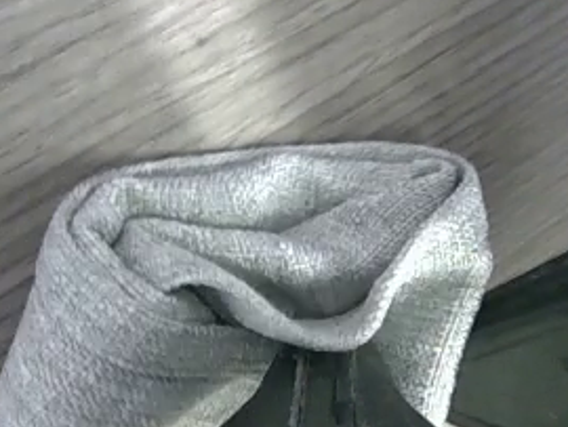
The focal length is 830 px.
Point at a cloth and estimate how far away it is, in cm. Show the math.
Pixel: (186, 268)
Opposite edges: (16, 337), (483, 282)
Span in the image = sqrt((483 - 16)^2 + (337 - 282)^2) = 470 px
Actual span ≈ 7.5 cm
Distance from the camera = focal length * actual span / span in the image = 830 * 7.5 / 470 = 13.2 cm
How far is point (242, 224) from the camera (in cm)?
14.0
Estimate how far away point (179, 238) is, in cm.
13.2
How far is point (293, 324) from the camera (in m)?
0.129
